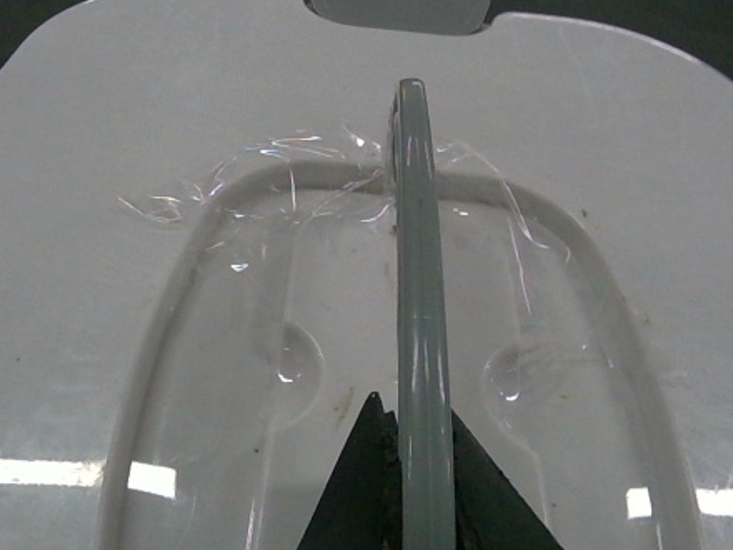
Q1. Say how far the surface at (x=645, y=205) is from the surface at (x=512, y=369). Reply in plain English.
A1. The actual distance between the surface at (x=645, y=205) and the surface at (x=512, y=369) is close to 63 mm.

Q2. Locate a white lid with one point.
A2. (x=50, y=189)

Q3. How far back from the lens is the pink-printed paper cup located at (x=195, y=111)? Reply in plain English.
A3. I don't see any pink-printed paper cup in this image.

